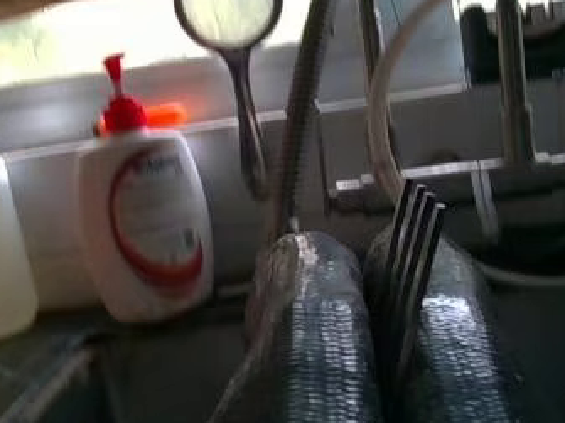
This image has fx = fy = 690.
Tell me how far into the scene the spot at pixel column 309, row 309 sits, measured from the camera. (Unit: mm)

69 millimetres

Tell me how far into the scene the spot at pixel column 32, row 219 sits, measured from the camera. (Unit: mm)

530 millimetres

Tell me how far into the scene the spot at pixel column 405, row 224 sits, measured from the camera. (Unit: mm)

80 millimetres

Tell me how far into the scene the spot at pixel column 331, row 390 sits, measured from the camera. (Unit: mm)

60 millimetres

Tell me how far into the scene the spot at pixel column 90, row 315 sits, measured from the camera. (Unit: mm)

516 millimetres

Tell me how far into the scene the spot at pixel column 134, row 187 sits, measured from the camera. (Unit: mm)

466 millimetres

